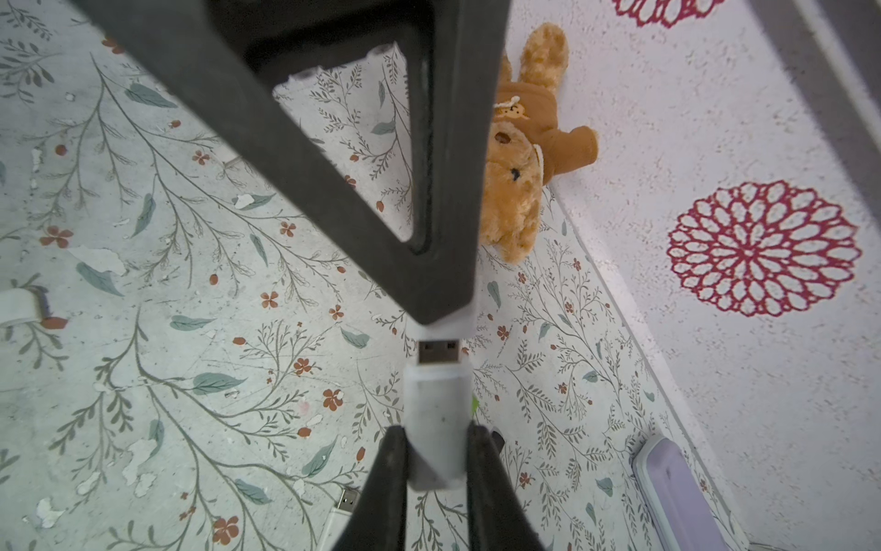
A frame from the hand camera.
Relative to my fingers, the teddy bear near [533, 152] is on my right.
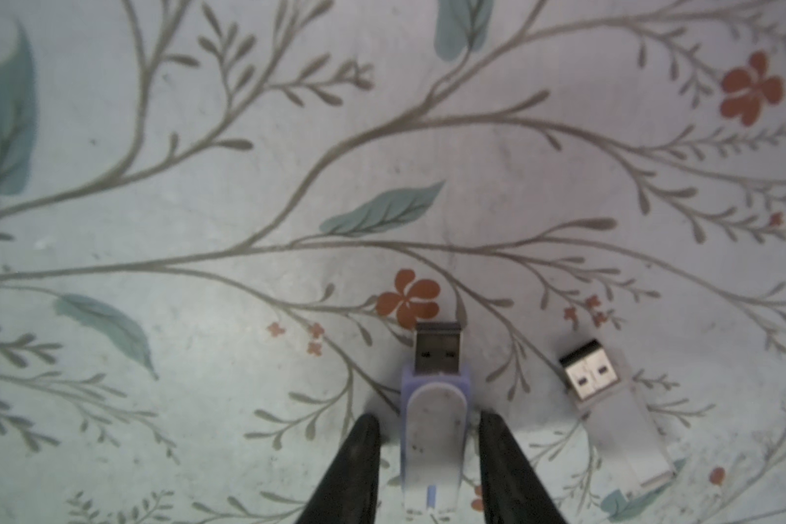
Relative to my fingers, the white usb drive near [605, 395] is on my right.
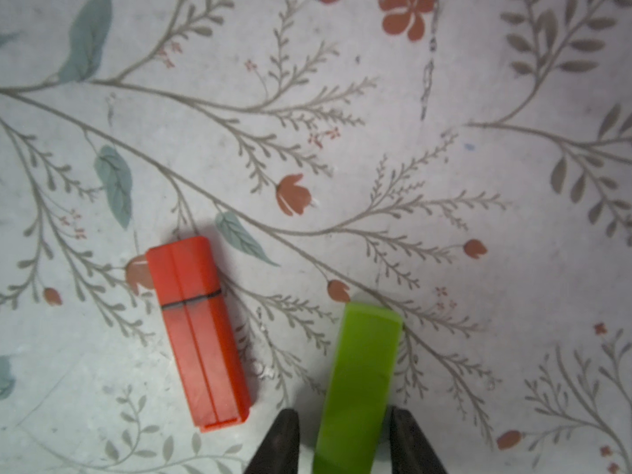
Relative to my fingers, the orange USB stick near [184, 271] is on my left.
